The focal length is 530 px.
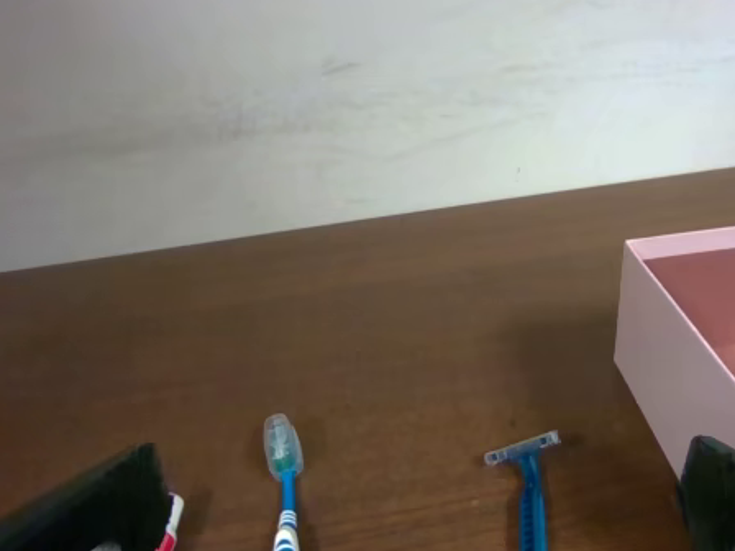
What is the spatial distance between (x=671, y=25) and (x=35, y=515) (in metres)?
0.641

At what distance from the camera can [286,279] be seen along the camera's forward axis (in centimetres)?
53.3

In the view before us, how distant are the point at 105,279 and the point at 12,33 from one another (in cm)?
25.0

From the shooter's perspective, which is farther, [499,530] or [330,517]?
[330,517]

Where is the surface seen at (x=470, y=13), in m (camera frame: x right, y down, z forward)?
(0.103, -0.262, 0.524)

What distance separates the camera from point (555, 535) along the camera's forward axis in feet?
0.824

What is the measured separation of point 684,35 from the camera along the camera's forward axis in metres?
0.523

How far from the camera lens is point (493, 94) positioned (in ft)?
1.841

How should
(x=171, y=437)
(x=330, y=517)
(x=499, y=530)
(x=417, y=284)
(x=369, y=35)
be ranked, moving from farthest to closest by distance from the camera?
(x=369, y=35) > (x=417, y=284) > (x=171, y=437) > (x=330, y=517) > (x=499, y=530)

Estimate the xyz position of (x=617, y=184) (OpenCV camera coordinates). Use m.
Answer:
(0.293, -0.107, 0.596)

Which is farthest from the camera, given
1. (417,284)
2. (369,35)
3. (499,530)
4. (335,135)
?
(335,135)

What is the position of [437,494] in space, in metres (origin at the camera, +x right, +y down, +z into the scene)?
(0.038, 0.119, 0.286)

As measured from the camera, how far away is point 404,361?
39.1 centimetres

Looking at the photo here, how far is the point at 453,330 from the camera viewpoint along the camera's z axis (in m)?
0.412

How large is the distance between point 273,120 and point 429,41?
183mm

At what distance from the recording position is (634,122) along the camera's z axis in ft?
1.864

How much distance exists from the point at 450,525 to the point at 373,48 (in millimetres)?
454

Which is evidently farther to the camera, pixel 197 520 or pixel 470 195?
pixel 470 195

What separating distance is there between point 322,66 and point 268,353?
0.304 m

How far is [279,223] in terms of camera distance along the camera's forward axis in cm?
64.2

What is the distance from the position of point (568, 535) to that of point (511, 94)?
0.452 meters

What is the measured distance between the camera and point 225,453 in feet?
1.131

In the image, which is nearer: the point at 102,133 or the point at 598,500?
the point at 598,500
